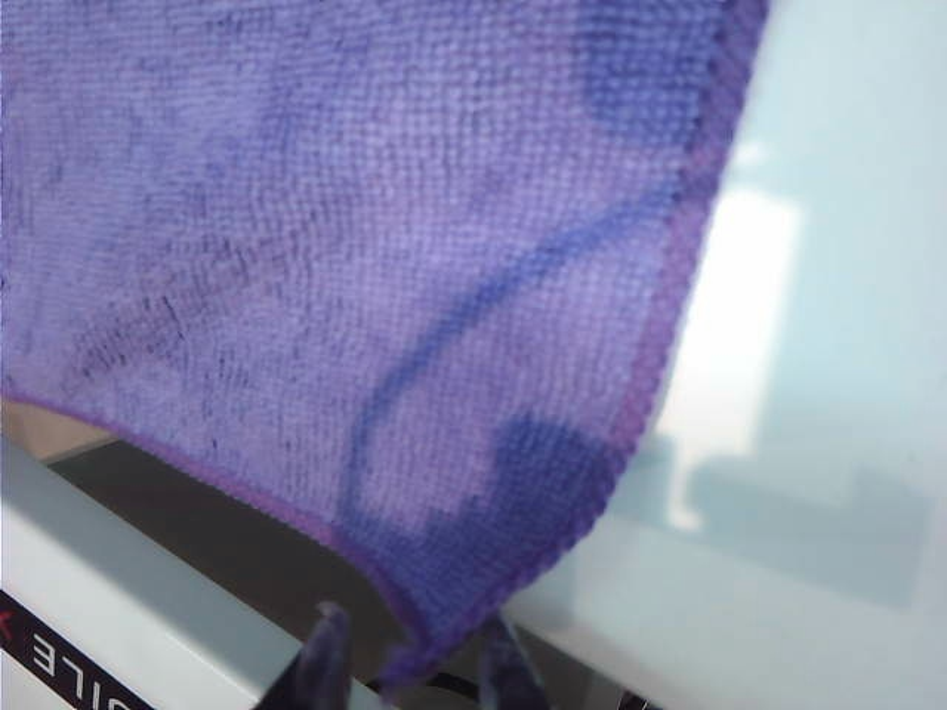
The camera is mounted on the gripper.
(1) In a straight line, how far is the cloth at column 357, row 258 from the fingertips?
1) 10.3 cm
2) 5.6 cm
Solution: 2
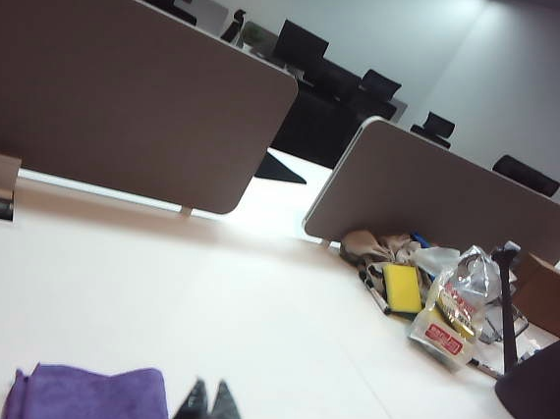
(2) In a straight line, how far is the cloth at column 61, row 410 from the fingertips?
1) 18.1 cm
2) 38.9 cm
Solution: 2
